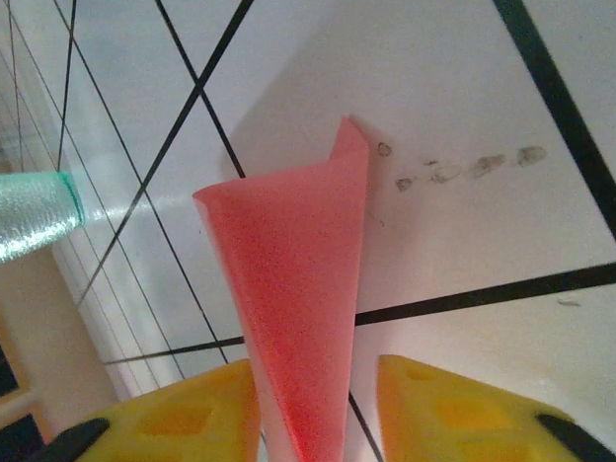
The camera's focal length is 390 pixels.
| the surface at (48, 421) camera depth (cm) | 61.0 |
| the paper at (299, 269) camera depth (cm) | 9.1 |
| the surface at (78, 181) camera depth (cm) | 33.4 |
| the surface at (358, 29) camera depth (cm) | 9.0 |
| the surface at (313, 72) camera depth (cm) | 10.4 |
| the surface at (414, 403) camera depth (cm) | 6.6 |
